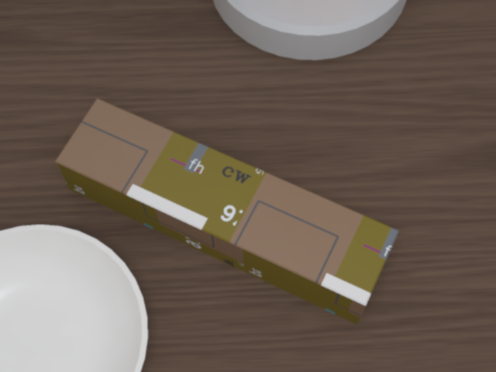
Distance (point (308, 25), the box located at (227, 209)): 13.5 centimetres
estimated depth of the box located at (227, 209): 43.3 centimetres
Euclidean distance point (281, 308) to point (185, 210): 8.0 centimetres
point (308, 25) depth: 49.0 centimetres
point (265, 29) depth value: 49.7 centimetres
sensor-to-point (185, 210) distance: 43.4 centimetres
